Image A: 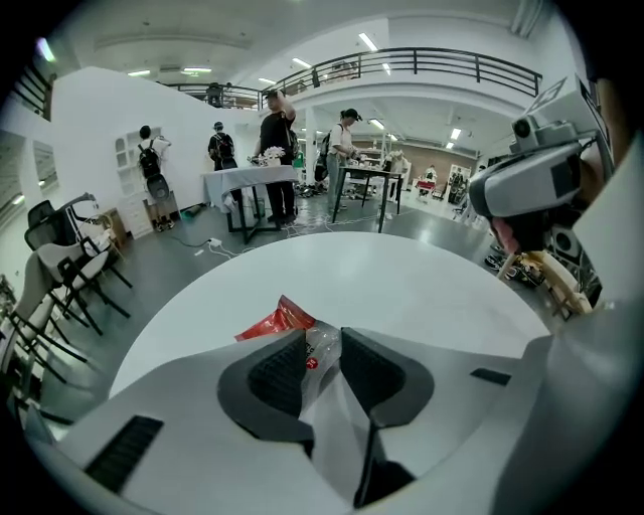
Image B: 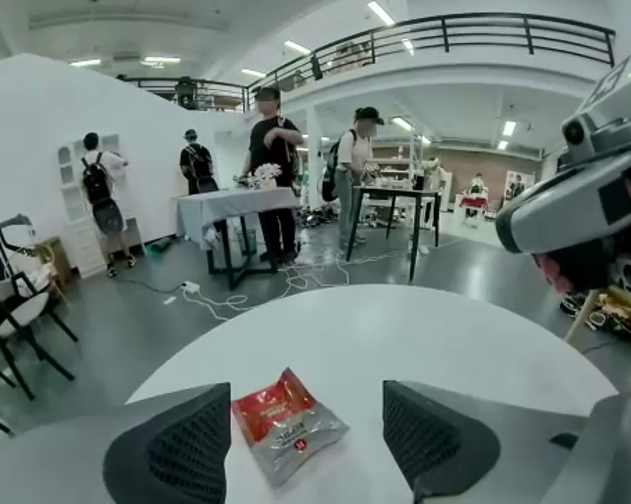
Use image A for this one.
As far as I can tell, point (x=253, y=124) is 4.3 m from the camera.
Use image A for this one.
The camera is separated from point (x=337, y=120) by 4.4 m.
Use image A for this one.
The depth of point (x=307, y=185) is 4.1 m.
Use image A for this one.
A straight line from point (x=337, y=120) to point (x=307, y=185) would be 3.0 m long.
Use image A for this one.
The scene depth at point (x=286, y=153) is 1.7 m.
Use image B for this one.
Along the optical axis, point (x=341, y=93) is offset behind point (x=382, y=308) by 3.6 m.
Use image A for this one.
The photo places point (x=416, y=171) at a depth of 6.4 m.
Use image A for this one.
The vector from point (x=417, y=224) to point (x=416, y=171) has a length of 6.3 m.
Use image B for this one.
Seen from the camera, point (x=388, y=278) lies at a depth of 1.9 m.
